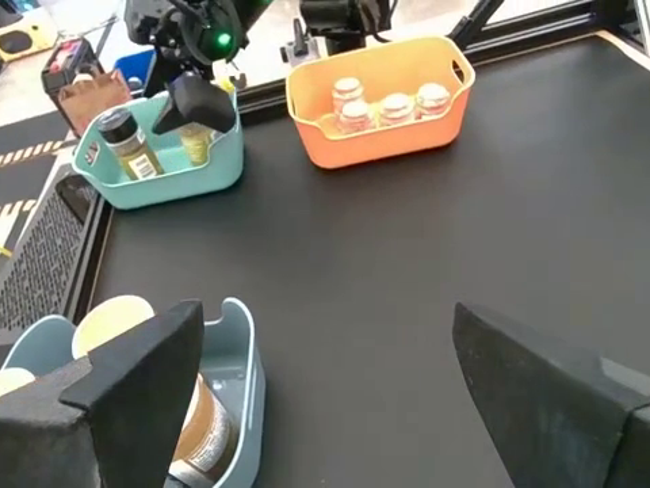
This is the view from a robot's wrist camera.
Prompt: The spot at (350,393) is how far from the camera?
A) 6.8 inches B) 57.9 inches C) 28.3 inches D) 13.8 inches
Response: D)

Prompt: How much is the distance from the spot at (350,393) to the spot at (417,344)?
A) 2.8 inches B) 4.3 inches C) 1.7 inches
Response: A)

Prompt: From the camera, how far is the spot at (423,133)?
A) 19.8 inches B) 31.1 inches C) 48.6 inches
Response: A)

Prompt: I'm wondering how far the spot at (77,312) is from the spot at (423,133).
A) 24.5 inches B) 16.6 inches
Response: B)

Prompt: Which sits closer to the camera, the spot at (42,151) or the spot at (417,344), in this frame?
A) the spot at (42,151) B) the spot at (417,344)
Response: B)

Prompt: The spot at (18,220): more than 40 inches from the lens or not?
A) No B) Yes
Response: B)

